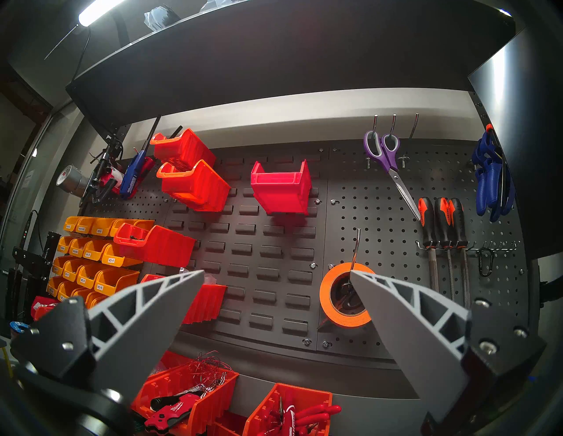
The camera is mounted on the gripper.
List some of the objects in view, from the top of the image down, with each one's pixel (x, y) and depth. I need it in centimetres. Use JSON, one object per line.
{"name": "purple scissors", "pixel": [387, 147], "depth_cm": 43.8}
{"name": "red plastic bin", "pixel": [183, 151], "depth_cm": 50.2}
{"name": "red plastic bin", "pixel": [200, 188], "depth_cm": 46.0}
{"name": "red plastic bin", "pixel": [285, 192], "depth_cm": 40.5}
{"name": "screwdriver", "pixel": [455, 207], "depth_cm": 39.3}
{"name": "screwdriver", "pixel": [425, 208], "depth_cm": 40.7}
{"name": "screwdriver", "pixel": [444, 229], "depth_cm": 38.5}
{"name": "red plastic bin", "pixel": [160, 245], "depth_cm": 43.1}
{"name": "yellow plastic bin", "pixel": [77, 246], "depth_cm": 59.5}
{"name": "yellow plastic bin", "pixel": [93, 249], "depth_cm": 57.4}
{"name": "yellow plastic bin", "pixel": [111, 256], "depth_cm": 51.1}
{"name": "yellow plastic bin", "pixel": [71, 267], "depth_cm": 57.3}
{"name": "orange tape roll", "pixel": [334, 274], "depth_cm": 39.8}
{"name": "yellow plastic bin", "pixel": [86, 275], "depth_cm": 54.5}
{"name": "yellow plastic bin", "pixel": [108, 282], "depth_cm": 52.9}
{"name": "red plastic bin", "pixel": [303, 398], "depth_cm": 34.1}
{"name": "red plastic bin", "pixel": [204, 412], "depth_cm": 26.9}

